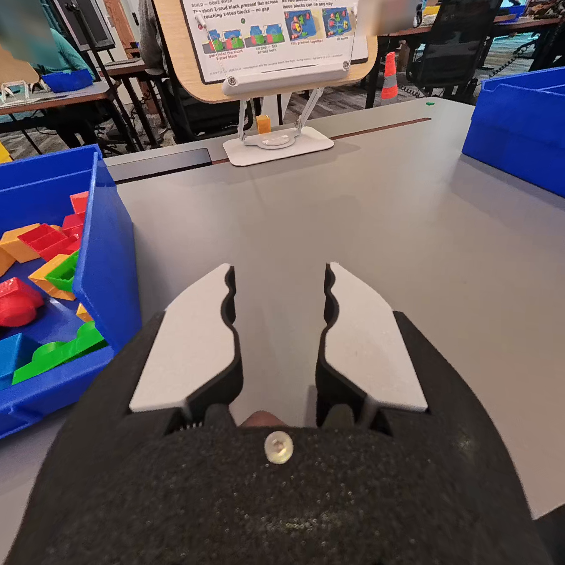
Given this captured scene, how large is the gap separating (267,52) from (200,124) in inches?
59.55

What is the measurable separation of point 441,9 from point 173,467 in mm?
3092

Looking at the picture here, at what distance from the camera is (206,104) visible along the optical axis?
1.534 m

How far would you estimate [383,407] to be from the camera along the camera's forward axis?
0.061m

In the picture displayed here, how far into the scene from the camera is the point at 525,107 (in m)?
0.322

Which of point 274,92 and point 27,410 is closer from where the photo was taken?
point 27,410

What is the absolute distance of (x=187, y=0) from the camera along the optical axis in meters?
0.333

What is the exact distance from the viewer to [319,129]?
0.589 meters

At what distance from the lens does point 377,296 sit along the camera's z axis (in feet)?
0.326

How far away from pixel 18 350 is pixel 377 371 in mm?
260

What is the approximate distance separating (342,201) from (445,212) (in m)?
0.136

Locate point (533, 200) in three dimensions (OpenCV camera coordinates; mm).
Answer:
(336, -110, 318)

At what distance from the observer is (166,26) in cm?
33.6

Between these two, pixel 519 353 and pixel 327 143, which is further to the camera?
pixel 327 143

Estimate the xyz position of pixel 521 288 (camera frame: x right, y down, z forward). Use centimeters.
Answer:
(22.8, 0.6, 22.6)

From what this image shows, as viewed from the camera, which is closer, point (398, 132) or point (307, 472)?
point (307, 472)

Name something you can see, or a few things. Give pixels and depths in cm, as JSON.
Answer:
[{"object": "table", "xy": [336, 220], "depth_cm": 32.5}]

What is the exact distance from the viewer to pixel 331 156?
1.545ft
